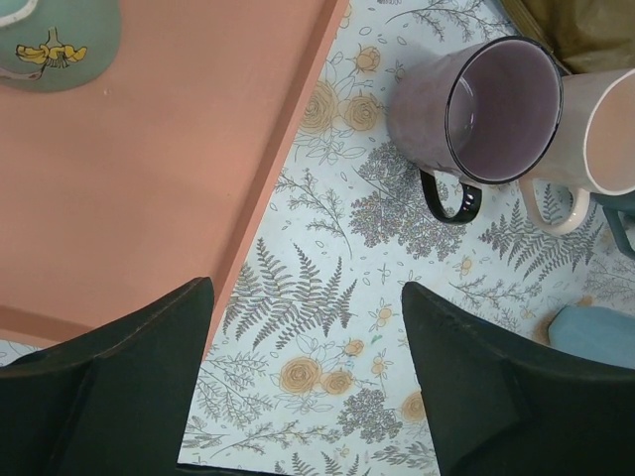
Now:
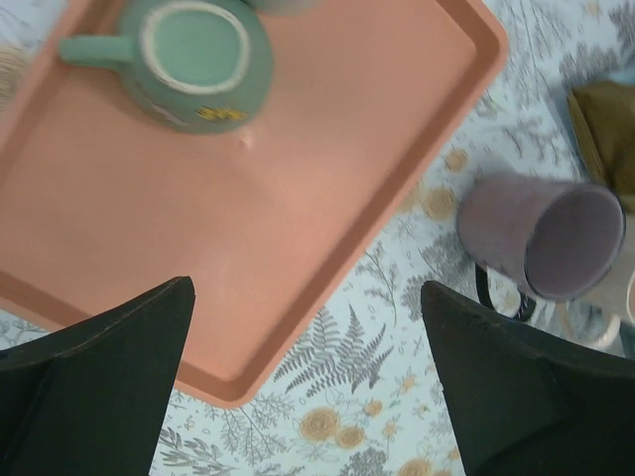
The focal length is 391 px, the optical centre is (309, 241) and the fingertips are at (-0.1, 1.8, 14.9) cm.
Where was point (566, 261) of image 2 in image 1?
[512, 140]
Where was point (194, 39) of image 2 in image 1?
out of view
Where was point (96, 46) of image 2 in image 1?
out of view
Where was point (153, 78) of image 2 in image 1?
out of view
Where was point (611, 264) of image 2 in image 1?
[557, 125]
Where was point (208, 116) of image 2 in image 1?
[38, 59]
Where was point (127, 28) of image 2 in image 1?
out of view
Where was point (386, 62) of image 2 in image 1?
out of view
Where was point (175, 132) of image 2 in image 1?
[33, 94]
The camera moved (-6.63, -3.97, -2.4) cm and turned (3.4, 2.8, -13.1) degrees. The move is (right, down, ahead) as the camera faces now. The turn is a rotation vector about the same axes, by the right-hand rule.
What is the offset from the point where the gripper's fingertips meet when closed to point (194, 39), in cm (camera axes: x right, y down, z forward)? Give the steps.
In image 1: out of view, so can't triangulate
Estimated depth ≈ 18.4 cm
Right of the camera ≈ -5.5 cm
Down from the camera ≈ -9.7 cm
From the fingertips = (right, down, depth) − fingertips = (-5.5, -9.7, 18.4) − (-0.1, 1.8, 14.9) = (-5.4, -11.5, 3.5) cm
Would closing now pinch that exact spot? no
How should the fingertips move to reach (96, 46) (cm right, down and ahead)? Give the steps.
In image 1: out of view, so can't triangulate
Estimated depth ≈ 18.7 cm
Right of the camera ≈ -10.4 cm
Down from the camera ≈ -9.5 cm
From the fingertips = (right, down, depth) − fingertips = (-10.4, -9.5, 18.7) − (-0.1, 1.8, 14.9) = (-10.3, -11.3, 3.8) cm
Would closing now pinch that exact spot? no
